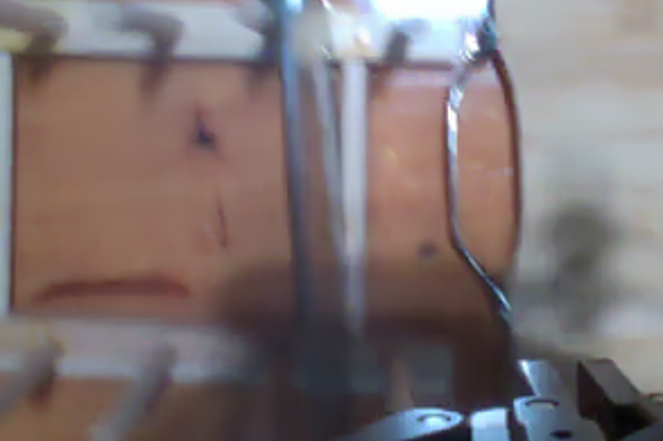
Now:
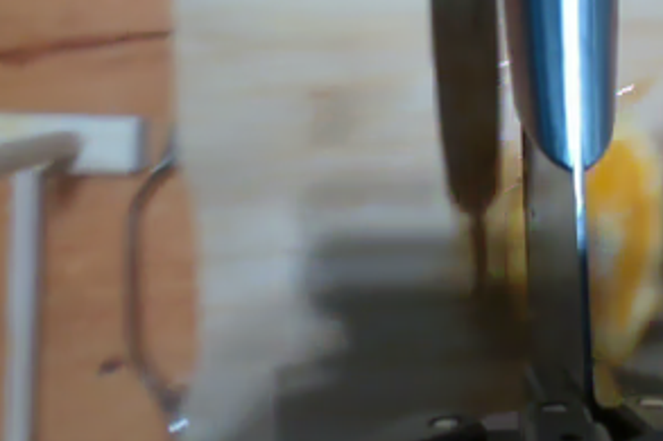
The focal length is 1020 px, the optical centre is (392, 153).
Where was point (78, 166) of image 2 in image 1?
[399, 59]
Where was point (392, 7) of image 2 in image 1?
out of view
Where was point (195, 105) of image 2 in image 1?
out of view
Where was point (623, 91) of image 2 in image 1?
out of view
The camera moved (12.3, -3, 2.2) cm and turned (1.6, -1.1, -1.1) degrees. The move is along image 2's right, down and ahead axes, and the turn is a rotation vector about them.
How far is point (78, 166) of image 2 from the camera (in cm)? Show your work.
In image 1: (399, 59)
Lens distortion: small
With the camera's turn undone = (399, 59) rotated by (-1.6, 1.1, 1.1) degrees = (420, 88)
Parallax in x = 420 - 78 = 342 px
Pixels from centre = 420 - 392 = 28 px
Depth = (focal length * move right - pixels from centre * move ahead) / parallax = (1020 * 12.3 - 28 * 2.2) / 342 = (12546 - 61.6) / 342 = 12484.4 / 342 = 36.5 cm
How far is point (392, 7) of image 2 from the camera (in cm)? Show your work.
In image 1: out of view, so can't triangulate
Depth ≈ 35.4 cm
